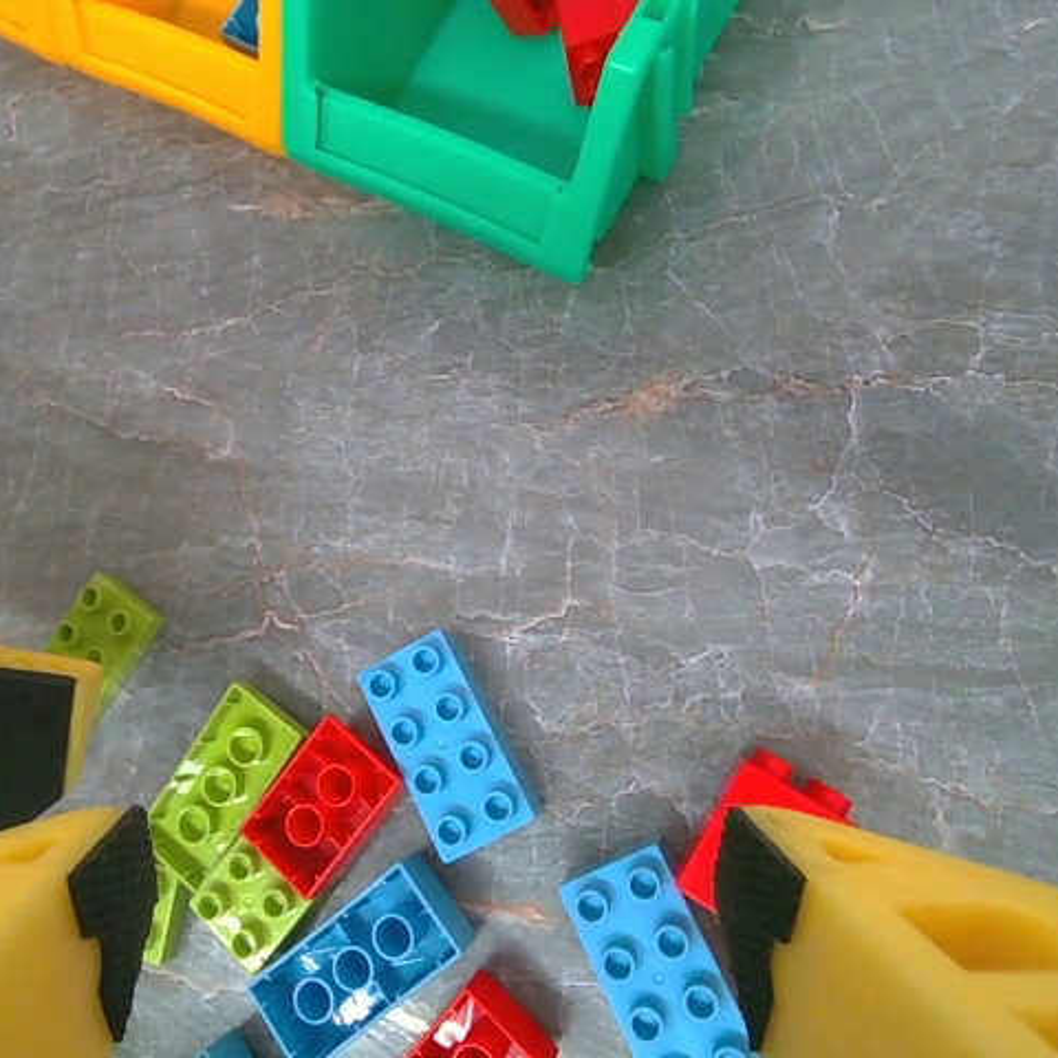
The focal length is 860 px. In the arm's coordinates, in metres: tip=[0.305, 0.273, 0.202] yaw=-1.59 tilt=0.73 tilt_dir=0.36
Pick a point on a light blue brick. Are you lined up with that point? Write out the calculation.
Light blue brick: at (668, 992)
Spot straight below the gripper: (617, 759)
Offset right in the picture: about 0.013 m
Offset up in the picture: about -0.061 m
Picture right, in the arm's axes = (cos(yaw), sin(yaw)) = (cos(-1.59), sin(-1.59)) = (-0.019, -1.000)
Picture up, in the arm's axes = (-sin(yaw), cos(yaw)) = (1.000, -0.019)
Move = offset right * picture right + offset up * picture up = 0.013 * (-0.019, -1.000) + (-0.061) * (1.000, -0.019) = (-0.061, -0.012) m
Goal = tip + move = (0.305, 0.273) + (-0.061, -0.012) = (0.244, 0.261) m
Length of the move = sqrt((-0.061)^2 + (-0.012)^2) = 0.062 m
Lined up (within 0.02 m)? 0.062 >= 0.02, so no
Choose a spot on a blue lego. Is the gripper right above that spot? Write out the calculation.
Blue lego: at (472, 792)
Spot straight below the gripper: (617, 759)
Offset right in the picture: about -0.041 m
Offset up in the picture: about -0.009 m
Picture right, in the arm's axes = (cos(yaw), sin(yaw)) = (cos(-1.59), sin(-1.59)) = (-0.019, -1.000)
Picture up, in the arm's axes = (-sin(yaw), cos(yaw)) = (1.000, -0.019)
Move = offset right * picture right + offset up * picture up = -0.041 * (-0.019, -1.000) + (-0.009) * (1.000, -0.019) = (-0.008, 0.041) m
Goal = tip + move = (0.305, 0.273) + (-0.008, 0.041) = (0.297, 0.314) m
Length of the move = sqrt((-0.008)^2 + 0.041^2) = 0.042 m
Lined up (within 0.02 m)? 0.042 >= 0.02, so no
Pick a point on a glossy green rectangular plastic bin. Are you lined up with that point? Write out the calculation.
Glossy green rectangular plastic bin: at (525, 186)
Spot straight below the gripper: (617, 759)
Offset right in the picture: about -0.014 m
Offset up in the picture: about 0.170 m
Picture right, in the arm's axes = (cos(yaw), sin(yaw)) = (cos(-1.59), sin(-1.59)) = (-0.019, -1.000)
Picture up, in the arm's axes = (-sin(yaw), cos(yaw)) = (1.000, -0.019)
Move = offset right * picture right + offset up * picture up = -0.014 * (-0.019, -1.000) + 0.170 * (1.000, -0.019) = (0.170, 0.011) m
Goal = tip + move = (0.305, 0.273) + (0.170, 0.011) = (0.475, 0.284) m
Length of the move = sqrt(0.170^2 + 0.011^2) = 0.170 m
Lined up (within 0.02 m)? 0.170 >= 0.02, so no
